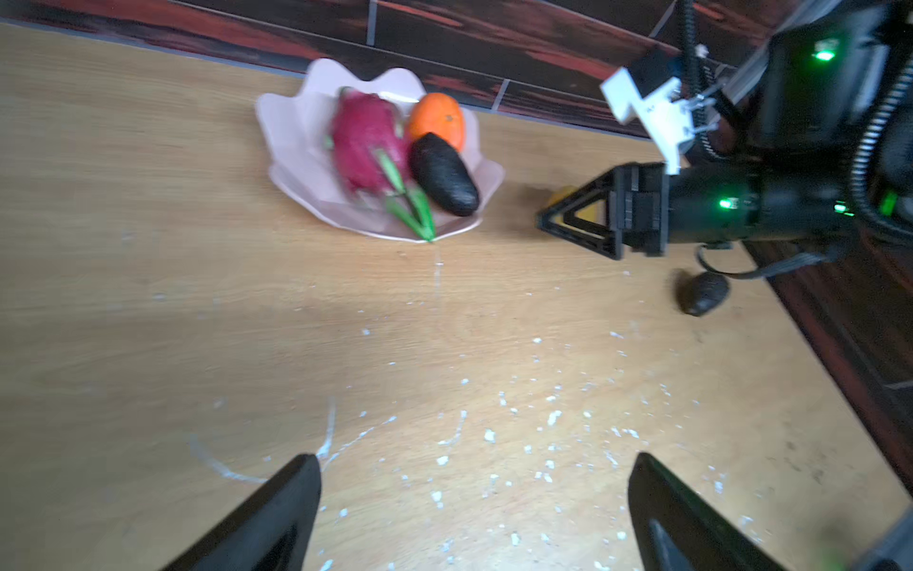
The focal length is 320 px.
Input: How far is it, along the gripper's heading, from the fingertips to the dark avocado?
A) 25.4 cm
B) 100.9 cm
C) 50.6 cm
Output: A
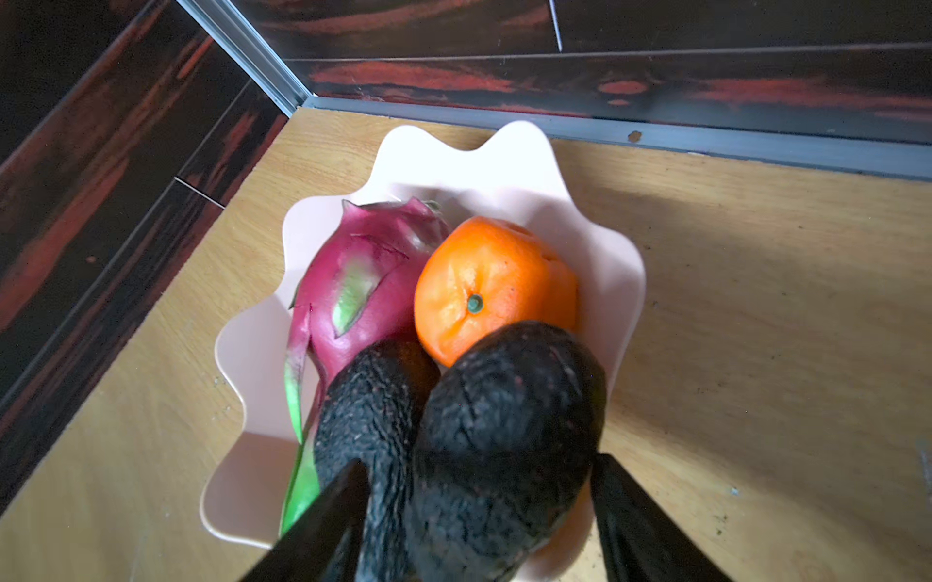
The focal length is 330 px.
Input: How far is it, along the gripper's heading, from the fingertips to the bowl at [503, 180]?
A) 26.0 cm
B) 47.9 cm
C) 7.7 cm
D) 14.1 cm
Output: D
